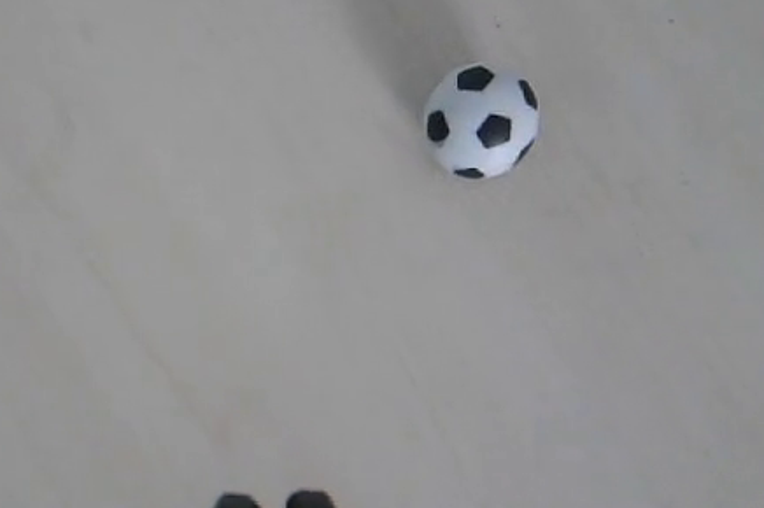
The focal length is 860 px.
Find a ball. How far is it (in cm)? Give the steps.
Pixel: (481, 119)
Endpoints: (421, 121), (538, 121)
Span in the image = 538 − 421 = 117 px
Actual span ≈ 3.5 cm
Distance from the camera = focal length × actual span / span in the image = 860 × 3.5 / 117 = 25.7 cm
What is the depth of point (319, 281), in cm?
29.4
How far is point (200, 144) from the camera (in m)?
0.303
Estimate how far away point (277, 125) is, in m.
0.300
